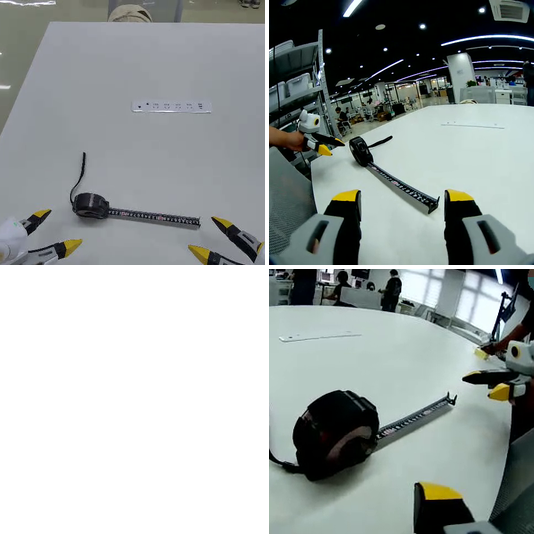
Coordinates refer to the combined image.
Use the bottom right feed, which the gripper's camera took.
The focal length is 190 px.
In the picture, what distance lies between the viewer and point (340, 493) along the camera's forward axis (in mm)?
167

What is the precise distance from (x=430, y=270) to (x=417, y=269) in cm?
51.1

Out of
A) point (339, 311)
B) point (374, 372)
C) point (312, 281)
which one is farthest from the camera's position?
point (312, 281)

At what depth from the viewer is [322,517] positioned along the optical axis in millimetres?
139

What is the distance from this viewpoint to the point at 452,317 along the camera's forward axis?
17.867 ft

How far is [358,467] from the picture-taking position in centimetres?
20.3

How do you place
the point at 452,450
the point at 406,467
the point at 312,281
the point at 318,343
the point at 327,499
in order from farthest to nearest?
the point at 312,281 → the point at 318,343 → the point at 452,450 → the point at 406,467 → the point at 327,499

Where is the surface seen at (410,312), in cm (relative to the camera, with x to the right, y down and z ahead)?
(40.8, -262.9, 527.7)

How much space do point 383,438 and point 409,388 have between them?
180 mm

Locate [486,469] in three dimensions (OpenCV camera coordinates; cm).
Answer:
(15.2, 11.0, 28.3)

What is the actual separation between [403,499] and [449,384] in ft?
1.293

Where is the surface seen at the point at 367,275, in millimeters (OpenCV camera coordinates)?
(-602, -3031, 3806)

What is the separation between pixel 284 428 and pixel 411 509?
181 millimetres

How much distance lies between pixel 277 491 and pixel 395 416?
0.688 feet

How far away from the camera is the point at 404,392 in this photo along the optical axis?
0.389 m

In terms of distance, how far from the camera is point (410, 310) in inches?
206.79

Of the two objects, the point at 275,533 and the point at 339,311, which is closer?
the point at 275,533

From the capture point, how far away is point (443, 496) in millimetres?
96

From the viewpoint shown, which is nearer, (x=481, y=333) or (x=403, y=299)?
(x=481, y=333)

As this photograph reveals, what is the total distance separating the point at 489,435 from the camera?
37.7 cm

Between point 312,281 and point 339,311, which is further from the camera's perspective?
point 312,281

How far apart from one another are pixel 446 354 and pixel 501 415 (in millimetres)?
422

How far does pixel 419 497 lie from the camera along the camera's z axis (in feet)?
0.325
